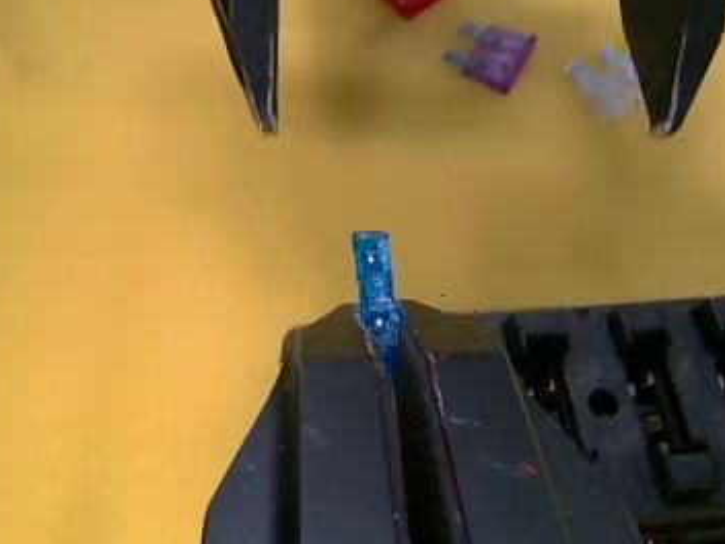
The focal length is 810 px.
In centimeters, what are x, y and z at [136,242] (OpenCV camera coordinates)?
(-4.8, -0.6, 16.6)

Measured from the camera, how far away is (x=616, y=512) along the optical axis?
0.067m

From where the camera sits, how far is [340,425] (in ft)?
0.228

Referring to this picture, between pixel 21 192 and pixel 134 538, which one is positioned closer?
pixel 134 538

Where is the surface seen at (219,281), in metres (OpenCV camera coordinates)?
(-0.030, 0.002, 0.163)

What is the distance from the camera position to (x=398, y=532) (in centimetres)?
6.1

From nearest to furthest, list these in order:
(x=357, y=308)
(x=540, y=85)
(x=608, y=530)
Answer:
(x=608, y=530)
(x=357, y=308)
(x=540, y=85)

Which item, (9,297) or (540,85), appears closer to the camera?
(9,297)

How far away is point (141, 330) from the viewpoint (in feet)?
0.511

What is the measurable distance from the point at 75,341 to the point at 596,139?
127 mm

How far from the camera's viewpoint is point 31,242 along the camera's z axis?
0.535 feet

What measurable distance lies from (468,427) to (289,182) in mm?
116

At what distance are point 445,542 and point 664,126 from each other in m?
0.116

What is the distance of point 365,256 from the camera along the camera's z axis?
0.111 m

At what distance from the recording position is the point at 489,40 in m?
0.206

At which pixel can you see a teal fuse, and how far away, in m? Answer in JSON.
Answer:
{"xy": [371, 293], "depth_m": 0.104}

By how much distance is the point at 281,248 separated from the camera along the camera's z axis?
170 millimetres

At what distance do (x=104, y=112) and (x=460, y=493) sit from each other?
145 mm
